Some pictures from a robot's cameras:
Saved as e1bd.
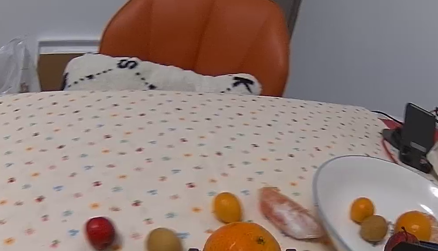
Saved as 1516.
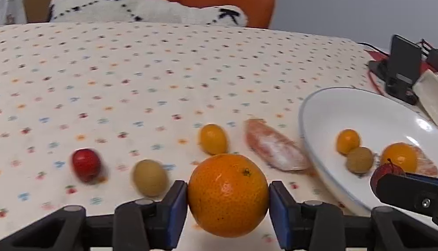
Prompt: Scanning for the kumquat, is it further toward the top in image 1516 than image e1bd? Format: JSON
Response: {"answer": "yes"}

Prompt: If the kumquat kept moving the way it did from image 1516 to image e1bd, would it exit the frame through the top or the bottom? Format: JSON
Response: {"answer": "the bottom"}

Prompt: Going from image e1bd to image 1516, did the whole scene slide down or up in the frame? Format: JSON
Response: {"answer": "up"}

